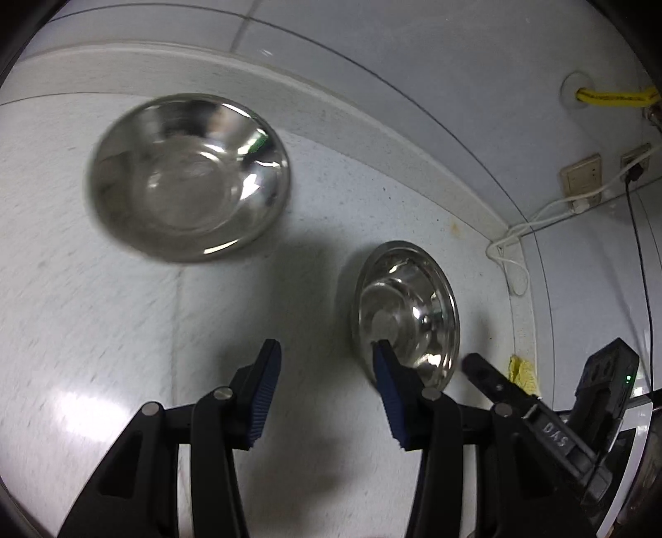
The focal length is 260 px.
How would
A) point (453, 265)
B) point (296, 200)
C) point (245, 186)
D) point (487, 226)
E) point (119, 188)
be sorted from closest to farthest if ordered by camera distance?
point (119, 188)
point (245, 186)
point (296, 200)
point (453, 265)
point (487, 226)

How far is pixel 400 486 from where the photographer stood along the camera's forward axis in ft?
0.564

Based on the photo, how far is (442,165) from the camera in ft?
0.889

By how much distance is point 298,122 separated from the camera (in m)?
0.212

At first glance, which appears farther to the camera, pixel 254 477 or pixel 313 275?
pixel 313 275

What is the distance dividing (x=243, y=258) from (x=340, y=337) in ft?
0.287

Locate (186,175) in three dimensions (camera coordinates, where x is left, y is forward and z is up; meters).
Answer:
(0.096, 0.144, 0.070)

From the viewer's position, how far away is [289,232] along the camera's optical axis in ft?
0.586

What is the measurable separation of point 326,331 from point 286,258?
0.057m

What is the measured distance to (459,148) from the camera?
24.9 cm

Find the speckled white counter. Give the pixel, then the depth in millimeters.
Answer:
[124, 331], 104 millimeters

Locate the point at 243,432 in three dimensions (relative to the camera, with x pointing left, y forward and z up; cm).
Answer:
(2.6, 6.4, -4.7)

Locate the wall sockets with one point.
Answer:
(581,180)

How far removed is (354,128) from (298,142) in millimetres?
61

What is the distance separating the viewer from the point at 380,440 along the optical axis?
0.573 feet

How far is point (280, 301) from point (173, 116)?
0.505ft

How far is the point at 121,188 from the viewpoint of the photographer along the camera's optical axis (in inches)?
4.37

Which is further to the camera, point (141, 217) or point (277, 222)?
point (277, 222)

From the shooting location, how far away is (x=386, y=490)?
0.163 meters
